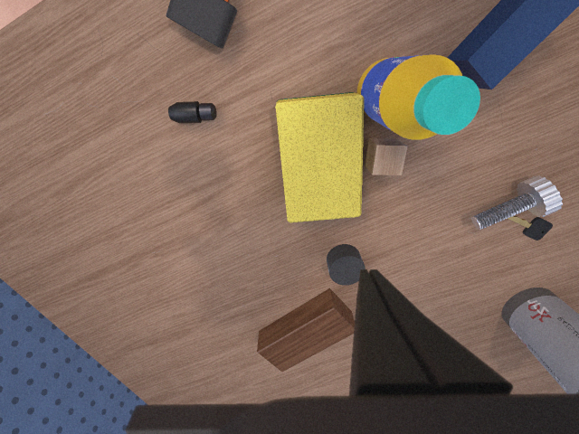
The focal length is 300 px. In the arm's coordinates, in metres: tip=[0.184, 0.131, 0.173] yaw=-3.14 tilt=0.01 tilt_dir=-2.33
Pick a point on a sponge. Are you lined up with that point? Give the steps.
Sponge: at (321, 155)
Spot straight below the gripper: (322, 167)
Error right in the picture: about -0.001 m
Error up in the picture: about 0.010 m
Picture right, in the arm's axes = (cos(yaw), sin(yaw)) = (cos(-3.14), sin(-3.14)) = (-1.000, -0.002)
Picture up, in the arm's axes = (-sin(yaw), cos(yaw)) = (0.002, -1.000)
Move = error right * picture right + error up * picture up = -0.001 * (-1.000, -0.002) + 0.010 * (0.002, -1.000) = (0.001, -0.010) m
Goal = tip + move = (0.184, 0.131) + (0.001, -0.010) = (0.185, 0.121) m
Length of the move = sqrt(0.001^2 + (-0.010)^2) = 0.010 m
Lined up (within 0.02 m)? 0.010 < 0.02, so yes
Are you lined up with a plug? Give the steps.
Plug: at (192, 112)
Spot straight below the gripper: (322, 167)
Error right in the picture: about -0.111 m
Error up in the picture: about 0.044 m
Picture right, in the arm's axes = (cos(yaw), sin(yaw)) = (cos(-3.14), sin(-3.14)) = (-1.000, -0.002)
Picture up, in the arm's axes = (-sin(yaw), cos(yaw)) = (0.002, -1.000)
Move = error right * picture right + error up * picture up = -0.111 * (-1.000, -0.002) + 0.044 * (0.002, -1.000) = (0.111, -0.044) m
Goal = tip + move = (0.184, 0.131) + (0.111, -0.044) = (0.295, 0.087) m
Length of the move = sqrt(0.111^2 + (-0.044)^2) = 0.119 m
Lined up (within 0.02 m)? 0.119 >= 0.02, so no
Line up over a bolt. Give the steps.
Bolt: at (530, 198)
Spot straight below the gripper: (322, 167)
Error right in the picture: about 0.202 m
Error up in the picture: about -0.034 m
Picture right, in the arm's axes = (cos(yaw), sin(yaw)) = (cos(-3.14), sin(-3.14)) = (-1.000, -0.002)
Picture up, in the arm's axes = (-sin(yaw), cos(yaw)) = (0.002, -1.000)
Move = error right * picture right + error up * picture up = 0.202 * (-1.000, -0.002) + (-0.034) * (0.002, -1.000) = (-0.202, 0.034) m
Goal = tip + move = (0.184, 0.131) + (-0.202, 0.034) = (-0.018, 0.165) m
Length of the move = sqrt((-0.202)^2 + 0.034^2) = 0.205 m
Lined up before the move (within 0.02 m)? 0.205 >= 0.02, so no
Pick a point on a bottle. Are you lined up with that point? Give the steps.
Bottle: at (419, 96)
Spot straight below the gripper: (322, 167)
Error right in the picture: about 0.042 m
Error up in the picture: about 0.064 m
Picture right, in the arm's axes = (cos(yaw), sin(yaw)) = (cos(-3.14), sin(-3.14)) = (-1.000, -0.002)
Picture up, in the arm's axes = (-sin(yaw), cos(yaw)) = (0.002, -1.000)
Move = error right * picture right + error up * picture up = 0.042 * (-1.000, -0.002) + 0.064 * (0.002, -1.000) = (-0.042, -0.064) m
Goal = tip + move = (0.184, 0.131) + (-0.042, -0.064) = (0.142, 0.067) m
Length of the move = sqrt((-0.042)^2 + (-0.064)^2) = 0.077 m
Lined up (within 0.02 m)? 0.077 >= 0.02, so no
